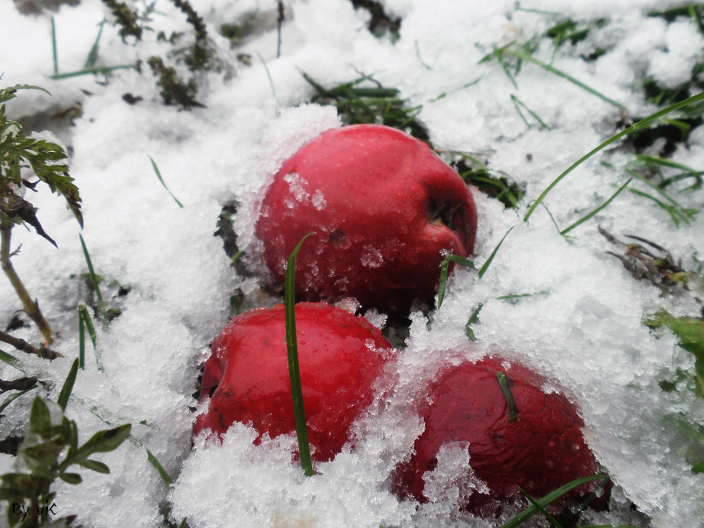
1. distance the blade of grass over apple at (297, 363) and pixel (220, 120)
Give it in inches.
6.6
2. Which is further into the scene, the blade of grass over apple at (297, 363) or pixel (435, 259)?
pixel (435, 259)
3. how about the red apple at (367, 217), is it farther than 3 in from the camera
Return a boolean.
true
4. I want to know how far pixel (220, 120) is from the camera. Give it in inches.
10.7
